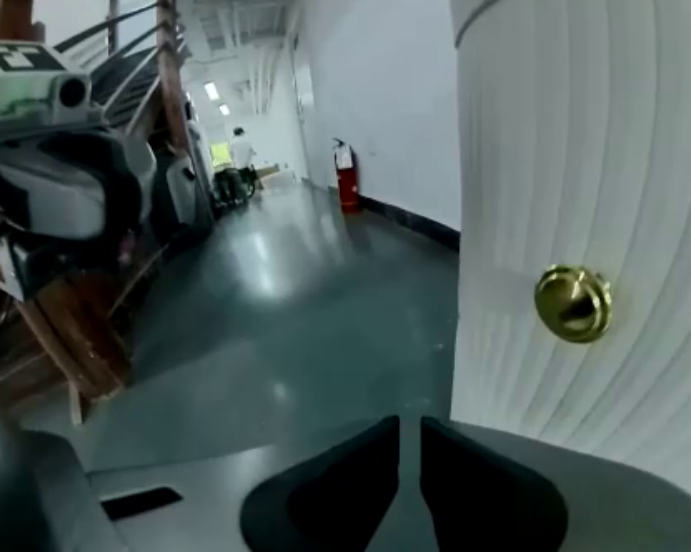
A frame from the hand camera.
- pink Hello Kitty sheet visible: NO
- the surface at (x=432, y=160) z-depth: 930 mm
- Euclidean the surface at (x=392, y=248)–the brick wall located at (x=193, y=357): not visible
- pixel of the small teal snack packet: no small teal snack packet in view
